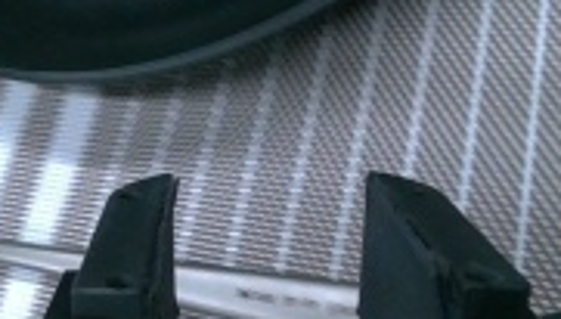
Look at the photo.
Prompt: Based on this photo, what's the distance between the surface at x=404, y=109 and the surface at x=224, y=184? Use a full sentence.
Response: The estimated distance from the surface at x=224, y=184 to the surface at x=404, y=109 is 0.048 meters.

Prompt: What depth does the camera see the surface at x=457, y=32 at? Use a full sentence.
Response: The distance between the lens and the surface at x=457, y=32 is 0.171 meters.

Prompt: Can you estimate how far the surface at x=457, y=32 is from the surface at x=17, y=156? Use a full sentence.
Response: The distance from the surface at x=17, y=156 to the surface at x=457, y=32 is 0.125 meters.

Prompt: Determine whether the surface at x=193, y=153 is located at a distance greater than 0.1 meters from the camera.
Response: yes

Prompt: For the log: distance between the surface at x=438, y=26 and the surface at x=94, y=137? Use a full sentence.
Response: The distance from the surface at x=438, y=26 to the surface at x=94, y=137 is 0.096 meters.

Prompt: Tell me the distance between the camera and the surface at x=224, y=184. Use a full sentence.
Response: The camera sees the surface at x=224, y=184 at a depth of 0.171 meters.

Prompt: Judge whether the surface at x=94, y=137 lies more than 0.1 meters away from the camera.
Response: yes

